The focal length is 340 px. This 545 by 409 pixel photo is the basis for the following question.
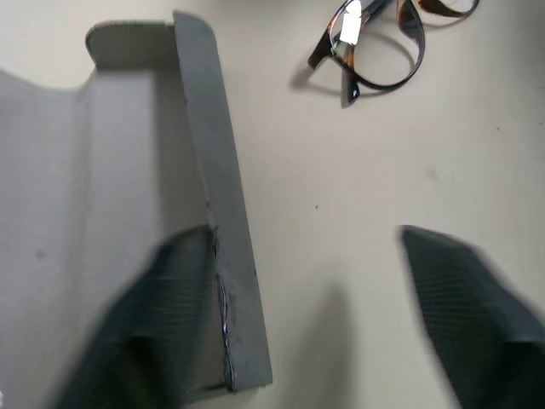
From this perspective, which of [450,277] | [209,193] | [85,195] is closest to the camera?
[450,277]

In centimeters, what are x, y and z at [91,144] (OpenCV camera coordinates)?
(-8.2, -2.8, 15.1)

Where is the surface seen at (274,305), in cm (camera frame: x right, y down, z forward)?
(0.1, 3.5, 11.8)

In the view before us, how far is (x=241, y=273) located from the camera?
0.323 ft

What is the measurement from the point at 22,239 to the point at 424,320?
0.146 metres

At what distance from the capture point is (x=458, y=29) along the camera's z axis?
17.5 cm

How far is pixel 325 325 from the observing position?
0.376ft

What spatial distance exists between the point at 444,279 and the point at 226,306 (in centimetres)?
5.5

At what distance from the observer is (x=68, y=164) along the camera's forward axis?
147mm

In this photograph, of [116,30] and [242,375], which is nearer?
[242,375]

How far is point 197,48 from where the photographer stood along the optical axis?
0.434 ft

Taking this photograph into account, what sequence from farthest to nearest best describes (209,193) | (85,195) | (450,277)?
1. (85,195)
2. (209,193)
3. (450,277)

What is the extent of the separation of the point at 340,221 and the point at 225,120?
58 mm

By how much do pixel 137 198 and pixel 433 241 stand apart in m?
0.111

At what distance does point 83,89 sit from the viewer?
0.166m

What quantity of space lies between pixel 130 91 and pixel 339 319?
14.1 centimetres

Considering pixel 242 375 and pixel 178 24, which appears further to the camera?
pixel 178 24

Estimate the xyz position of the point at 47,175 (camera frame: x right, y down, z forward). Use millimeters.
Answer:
(-98, -13, 144)

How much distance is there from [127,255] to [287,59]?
0.120 meters

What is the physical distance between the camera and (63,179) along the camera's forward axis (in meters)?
0.143

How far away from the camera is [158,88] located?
0.164 metres

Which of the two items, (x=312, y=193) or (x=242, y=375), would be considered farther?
(x=312, y=193)

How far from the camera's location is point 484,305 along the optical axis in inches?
2.50
